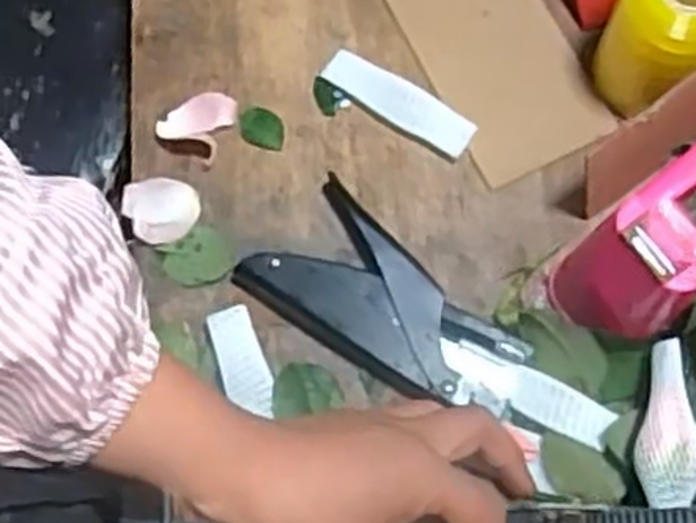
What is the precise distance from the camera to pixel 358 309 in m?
0.54

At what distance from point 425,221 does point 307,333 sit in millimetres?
89

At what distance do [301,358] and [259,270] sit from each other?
5.2cm

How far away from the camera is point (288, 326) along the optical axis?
1.836ft

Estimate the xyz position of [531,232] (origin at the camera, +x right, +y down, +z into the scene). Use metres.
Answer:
(0.097, -0.016, 0.557)

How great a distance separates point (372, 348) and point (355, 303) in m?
0.03

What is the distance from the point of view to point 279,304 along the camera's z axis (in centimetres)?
55.3

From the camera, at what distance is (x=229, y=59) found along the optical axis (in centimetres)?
59.7

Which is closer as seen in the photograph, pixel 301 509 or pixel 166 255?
pixel 301 509

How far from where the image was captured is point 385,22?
23.57 inches

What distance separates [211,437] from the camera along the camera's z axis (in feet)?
1.39

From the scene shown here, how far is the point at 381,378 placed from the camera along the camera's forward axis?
0.54 m

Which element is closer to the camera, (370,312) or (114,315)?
(114,315)

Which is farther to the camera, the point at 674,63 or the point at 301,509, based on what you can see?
the point at 674,63

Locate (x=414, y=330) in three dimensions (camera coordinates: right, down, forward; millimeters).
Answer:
(34, 34, 531)

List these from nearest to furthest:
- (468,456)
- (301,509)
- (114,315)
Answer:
(114,315) → (301,509) → (468,456)

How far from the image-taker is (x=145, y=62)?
603 mm

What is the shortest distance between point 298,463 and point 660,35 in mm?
258

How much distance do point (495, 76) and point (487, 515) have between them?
243 mm

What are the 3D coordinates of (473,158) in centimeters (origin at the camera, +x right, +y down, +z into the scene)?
(6.8, -5.7, 57.5)

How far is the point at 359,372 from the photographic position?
554 mm

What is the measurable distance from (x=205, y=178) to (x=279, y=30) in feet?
0.31

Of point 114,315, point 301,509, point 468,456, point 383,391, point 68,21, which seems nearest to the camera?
point 114,315
